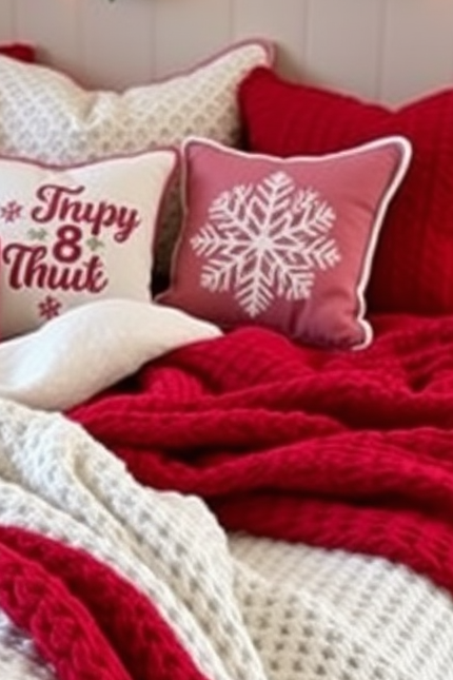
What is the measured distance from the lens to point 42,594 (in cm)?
103

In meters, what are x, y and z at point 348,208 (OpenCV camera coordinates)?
(0.17, -0.18, 1.85)

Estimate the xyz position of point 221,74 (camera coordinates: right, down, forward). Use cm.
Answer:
(-1, -43, 214)

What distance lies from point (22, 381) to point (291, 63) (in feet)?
3.21

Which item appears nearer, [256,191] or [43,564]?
[43,564]

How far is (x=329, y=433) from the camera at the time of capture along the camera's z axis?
1.42m

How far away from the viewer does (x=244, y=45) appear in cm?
220

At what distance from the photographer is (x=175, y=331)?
163 centimetres

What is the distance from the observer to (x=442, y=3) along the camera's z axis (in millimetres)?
2142

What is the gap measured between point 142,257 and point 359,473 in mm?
623

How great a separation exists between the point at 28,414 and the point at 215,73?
997 mm

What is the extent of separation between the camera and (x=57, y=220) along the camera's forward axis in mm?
1843

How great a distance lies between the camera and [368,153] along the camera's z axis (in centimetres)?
189

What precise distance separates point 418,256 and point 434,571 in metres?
0.72

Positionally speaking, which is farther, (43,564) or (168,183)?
(168,183)

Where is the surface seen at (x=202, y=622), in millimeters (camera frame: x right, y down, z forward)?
(-20, 239, 1101)

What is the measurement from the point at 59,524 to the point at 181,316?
59cm

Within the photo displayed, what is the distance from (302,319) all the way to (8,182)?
476 millimetres

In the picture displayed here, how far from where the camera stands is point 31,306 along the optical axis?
5.90 feet

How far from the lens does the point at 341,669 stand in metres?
1.13
